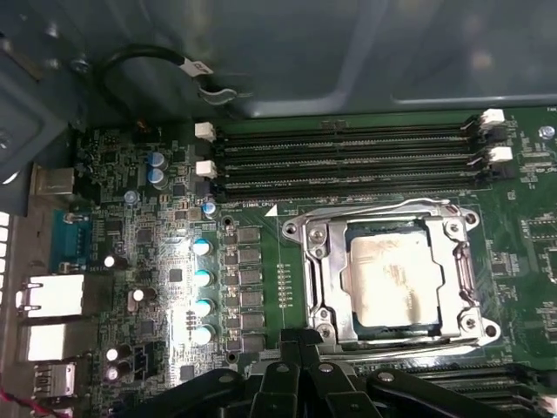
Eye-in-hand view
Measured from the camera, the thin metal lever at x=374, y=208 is 178 mm away.
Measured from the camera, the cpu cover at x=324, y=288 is 167 mm away.
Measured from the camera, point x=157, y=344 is 165 mm away.
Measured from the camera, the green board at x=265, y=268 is 173 mm away.
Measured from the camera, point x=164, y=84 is 157 mm away.
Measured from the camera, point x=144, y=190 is 181 mm away.
